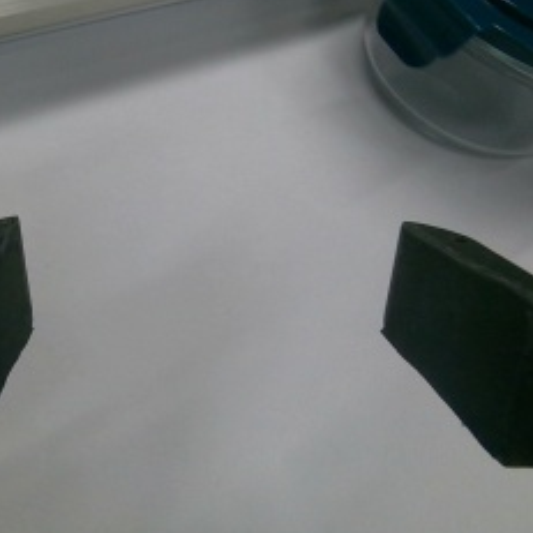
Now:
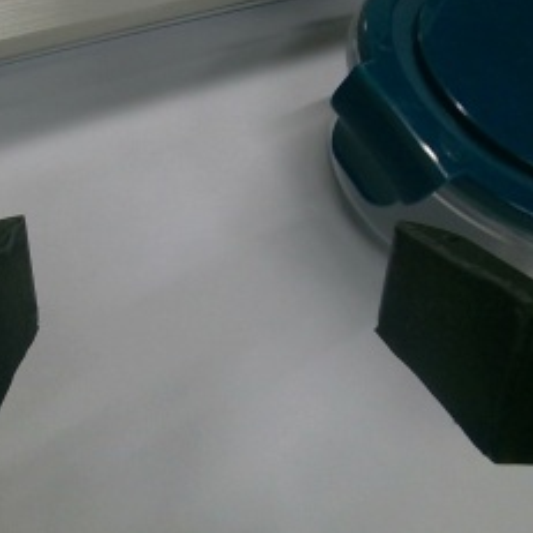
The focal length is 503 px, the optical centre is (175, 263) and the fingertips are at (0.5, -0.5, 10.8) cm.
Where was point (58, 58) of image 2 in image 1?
[19, 46]
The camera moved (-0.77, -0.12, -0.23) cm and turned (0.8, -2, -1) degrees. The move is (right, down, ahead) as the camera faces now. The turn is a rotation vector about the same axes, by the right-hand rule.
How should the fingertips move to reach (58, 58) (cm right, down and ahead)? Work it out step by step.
Match in image 1: (19, 46)
Lens distortion: small, but the point shifts too little to triangulate reliably
Depth by eye: about 24.0 cm
Right of the camera = (x - centre x) * depth / focal length = (58 - 175) * 24.0 / 503 = -5.6 cm
Down from the camera = (y - centre y) * depth / focal length = (58 - 263) * 24.0 / 503 = -9.8 cm
Offset = (right, down, depth) - fingertips = (-5.6, -9.8, 24.0) - (0.5, -0.5, 10.8) = (-6.1, -9.3, 13.2) cm
Would closing now pinch that exact spot? no
